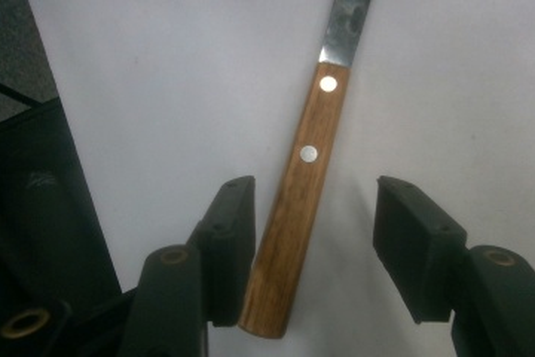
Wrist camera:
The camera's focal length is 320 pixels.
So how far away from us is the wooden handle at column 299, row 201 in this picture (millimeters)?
I'd say 111 mm.
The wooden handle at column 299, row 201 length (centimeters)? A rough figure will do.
Maybe 10 cm.
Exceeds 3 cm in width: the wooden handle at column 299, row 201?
no
